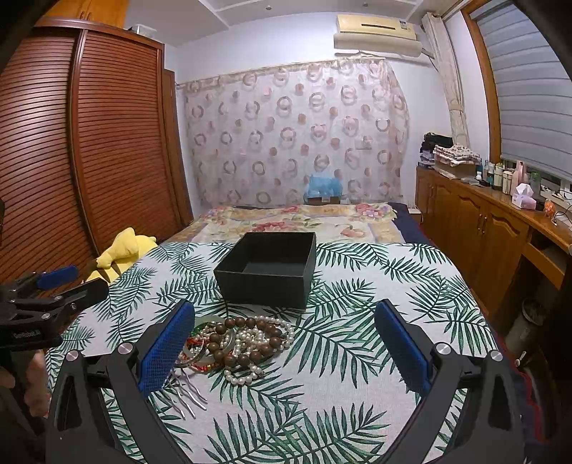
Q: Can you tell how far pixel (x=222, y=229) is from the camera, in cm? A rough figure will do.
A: 135 cm.
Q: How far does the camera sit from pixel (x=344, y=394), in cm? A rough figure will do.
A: 17 cm.
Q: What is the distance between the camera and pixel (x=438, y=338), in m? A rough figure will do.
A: 0.20 m.
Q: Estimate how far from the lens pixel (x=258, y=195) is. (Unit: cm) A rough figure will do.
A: 228 cm.
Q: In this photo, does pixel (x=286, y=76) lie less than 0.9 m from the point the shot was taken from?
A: No.
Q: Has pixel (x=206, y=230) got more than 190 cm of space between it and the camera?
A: No.
